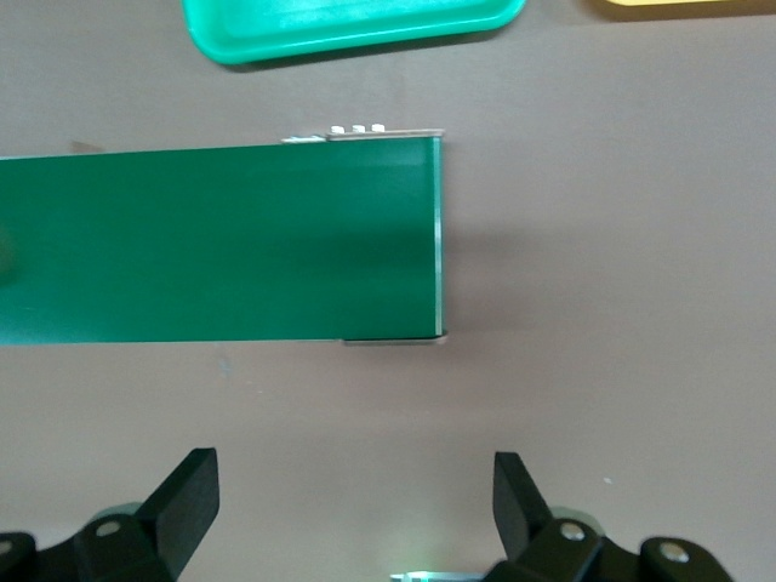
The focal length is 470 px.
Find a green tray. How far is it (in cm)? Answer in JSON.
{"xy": [235, 30], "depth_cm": 36.7}
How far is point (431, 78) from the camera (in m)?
0.37
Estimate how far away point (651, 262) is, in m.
0.41
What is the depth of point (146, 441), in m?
0.50
